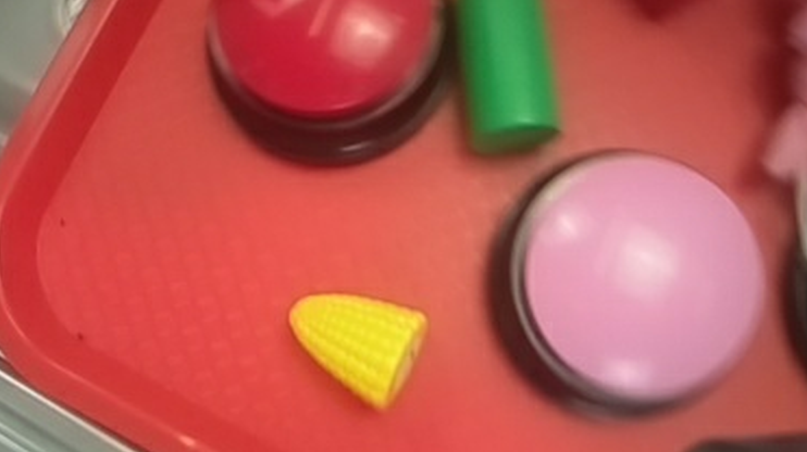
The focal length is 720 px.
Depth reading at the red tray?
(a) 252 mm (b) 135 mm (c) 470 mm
(a)

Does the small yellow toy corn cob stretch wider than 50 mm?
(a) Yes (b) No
(b)

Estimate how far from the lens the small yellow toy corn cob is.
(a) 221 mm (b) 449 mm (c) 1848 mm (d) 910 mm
(a)

